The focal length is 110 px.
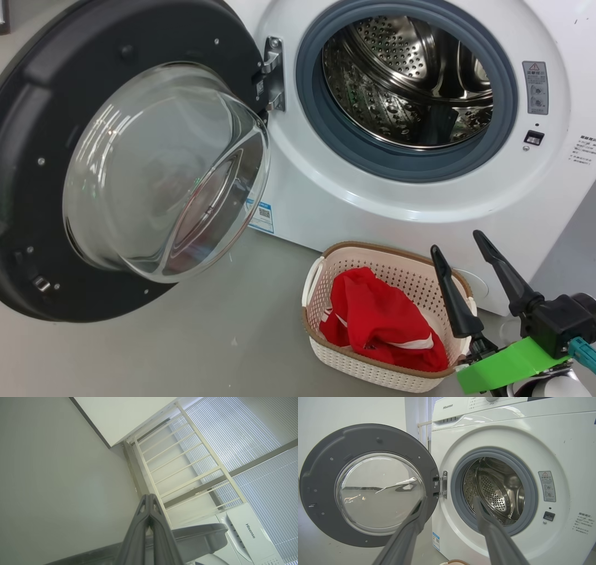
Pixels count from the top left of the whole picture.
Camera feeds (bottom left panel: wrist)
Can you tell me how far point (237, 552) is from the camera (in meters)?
0.438

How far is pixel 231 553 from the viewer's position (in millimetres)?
443

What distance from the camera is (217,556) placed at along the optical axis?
459 mm

